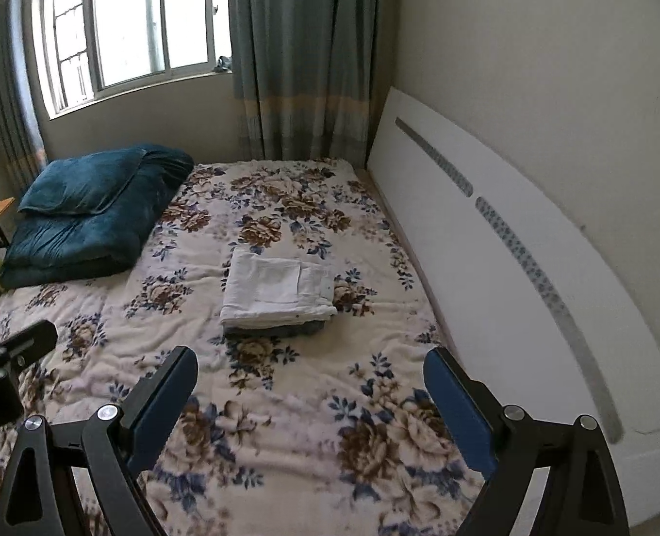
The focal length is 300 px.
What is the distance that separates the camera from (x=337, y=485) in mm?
494

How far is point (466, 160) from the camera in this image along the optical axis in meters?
0.798

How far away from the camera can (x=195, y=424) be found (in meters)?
0.548

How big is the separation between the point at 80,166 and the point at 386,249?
1356mm

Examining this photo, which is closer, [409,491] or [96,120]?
[409,491]

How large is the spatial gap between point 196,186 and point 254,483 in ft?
3.988

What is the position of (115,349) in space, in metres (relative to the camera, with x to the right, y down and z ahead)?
(-0.577, 0.223, 0.635)

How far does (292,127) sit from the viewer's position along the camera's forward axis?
1.481 metres

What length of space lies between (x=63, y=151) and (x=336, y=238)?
1.986 m

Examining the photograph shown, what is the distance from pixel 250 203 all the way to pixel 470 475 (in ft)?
3.909

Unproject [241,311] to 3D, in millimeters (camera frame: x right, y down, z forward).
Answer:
(-209, 104, 684)

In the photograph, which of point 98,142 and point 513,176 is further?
point 98,142

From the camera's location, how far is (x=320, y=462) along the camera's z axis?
52.9 centimetres

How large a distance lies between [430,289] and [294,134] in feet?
3.663

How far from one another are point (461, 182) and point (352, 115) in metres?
0.877

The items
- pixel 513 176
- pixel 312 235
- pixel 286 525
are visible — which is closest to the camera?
pixel 286 525

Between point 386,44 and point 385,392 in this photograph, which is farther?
point 386,44

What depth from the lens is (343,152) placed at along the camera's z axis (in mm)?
1612

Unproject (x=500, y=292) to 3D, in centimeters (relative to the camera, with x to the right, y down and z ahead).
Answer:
(41.8, 5.7, 64.2)

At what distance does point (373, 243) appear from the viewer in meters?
1.057

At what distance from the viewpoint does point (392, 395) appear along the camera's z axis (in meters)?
0.655

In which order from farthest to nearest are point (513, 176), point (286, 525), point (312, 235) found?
1. point (312, 235)
2. point (513, 176)
3. point (286, 525)

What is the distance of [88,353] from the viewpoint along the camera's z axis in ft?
1.984
